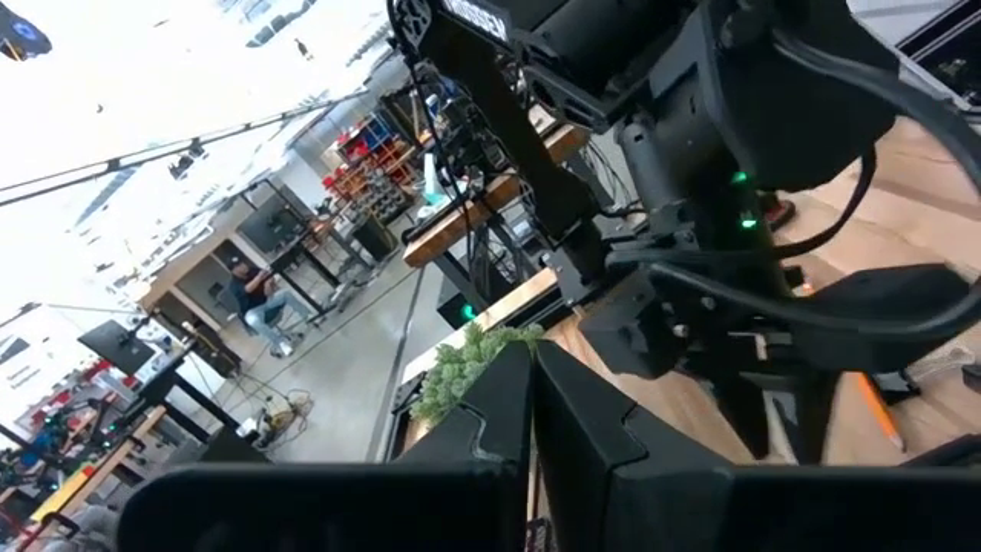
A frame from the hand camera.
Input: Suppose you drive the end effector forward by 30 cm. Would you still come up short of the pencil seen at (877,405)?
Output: No.
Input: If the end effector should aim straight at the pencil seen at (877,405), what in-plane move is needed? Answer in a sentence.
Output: Move the gripper 24.0 cm to the right and 13.1 cm down.
